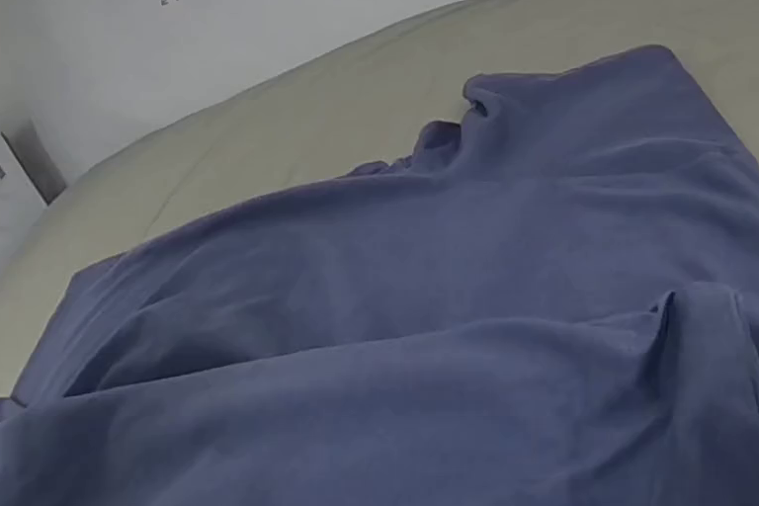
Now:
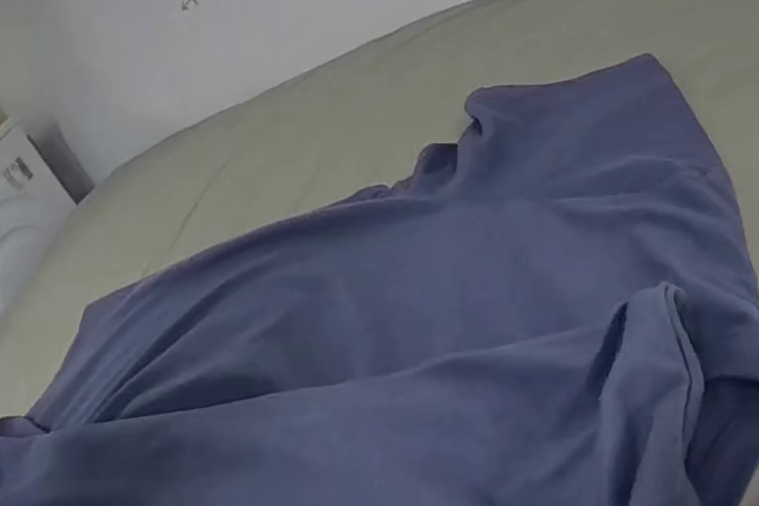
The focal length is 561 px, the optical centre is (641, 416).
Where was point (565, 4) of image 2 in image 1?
[559, 4]
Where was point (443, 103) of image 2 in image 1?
[427, 101]
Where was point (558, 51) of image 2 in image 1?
[554, 50]
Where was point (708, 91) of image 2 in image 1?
[722, 94]
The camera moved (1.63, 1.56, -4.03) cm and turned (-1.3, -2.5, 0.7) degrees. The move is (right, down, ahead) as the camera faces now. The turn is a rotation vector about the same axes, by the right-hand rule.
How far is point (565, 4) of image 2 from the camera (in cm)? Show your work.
Same point in image 1: (559, 4)
Lens distortion: too large to triangulate
Estimated depth ≈ 59.6 cm
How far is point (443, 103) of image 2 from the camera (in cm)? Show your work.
Same point in image 1: (427, 101)
Lens distortion: too large to triangulate
Estimated depth ≈ 43.8 cm
